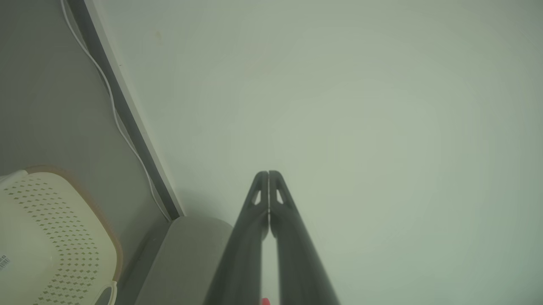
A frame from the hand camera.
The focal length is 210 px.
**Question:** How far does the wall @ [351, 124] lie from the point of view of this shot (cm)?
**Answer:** 65

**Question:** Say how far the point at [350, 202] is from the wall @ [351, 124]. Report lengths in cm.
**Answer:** 34

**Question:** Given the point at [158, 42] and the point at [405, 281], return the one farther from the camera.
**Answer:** point at [405, 281]

